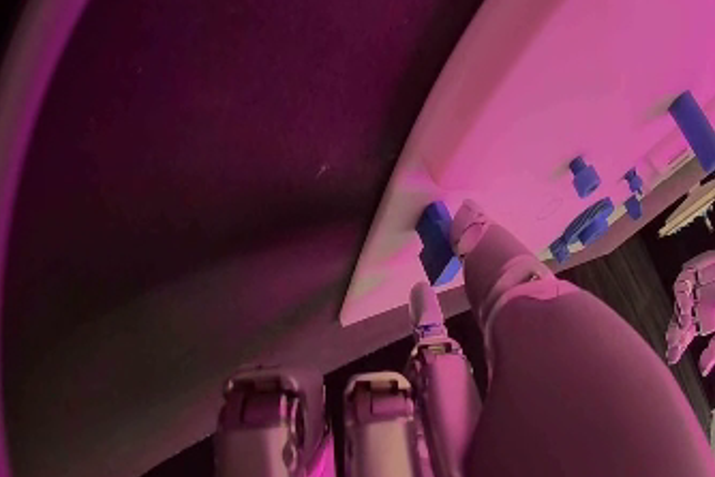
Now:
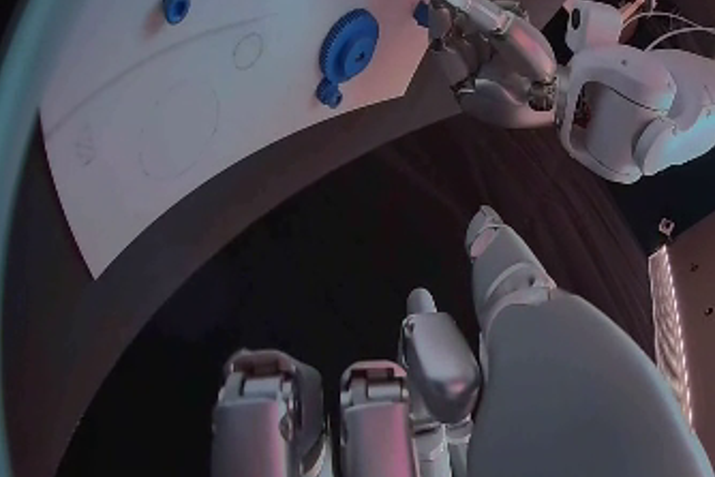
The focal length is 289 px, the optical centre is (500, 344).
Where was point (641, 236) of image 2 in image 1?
[709, 390]
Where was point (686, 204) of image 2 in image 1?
out of view
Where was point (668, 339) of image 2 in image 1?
out of view
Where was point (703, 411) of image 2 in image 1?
out of view
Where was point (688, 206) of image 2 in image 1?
out of view
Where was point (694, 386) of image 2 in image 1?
out of view
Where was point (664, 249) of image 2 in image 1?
out of view
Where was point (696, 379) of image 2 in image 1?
out of view
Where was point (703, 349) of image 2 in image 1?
out of view
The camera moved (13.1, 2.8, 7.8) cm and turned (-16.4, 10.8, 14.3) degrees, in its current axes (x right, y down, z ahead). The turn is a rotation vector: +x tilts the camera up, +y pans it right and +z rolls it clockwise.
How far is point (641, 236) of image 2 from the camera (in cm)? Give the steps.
Same point in image 1: (709, 390)
Lens distortion: too large to triangulate
Depth by eye ≈ 270.4 cm
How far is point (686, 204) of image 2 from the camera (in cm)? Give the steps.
Same point in image 1: out of view, so can't triangulate
Depth by eye ≈ 243.1 cm
